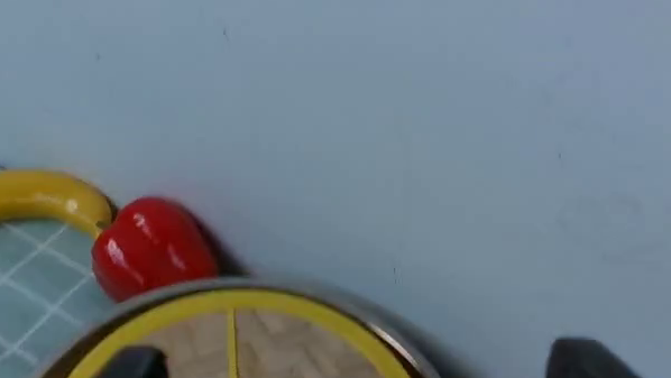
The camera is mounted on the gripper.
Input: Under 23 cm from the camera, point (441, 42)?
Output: no
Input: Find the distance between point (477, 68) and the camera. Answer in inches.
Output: 19.2 in
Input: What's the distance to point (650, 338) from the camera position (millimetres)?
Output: 565 mm
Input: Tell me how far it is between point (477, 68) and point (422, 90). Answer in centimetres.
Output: 3.7 cm
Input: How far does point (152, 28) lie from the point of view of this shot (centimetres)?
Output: 58.4 cm
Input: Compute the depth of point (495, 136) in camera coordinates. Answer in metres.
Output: 0.515 m
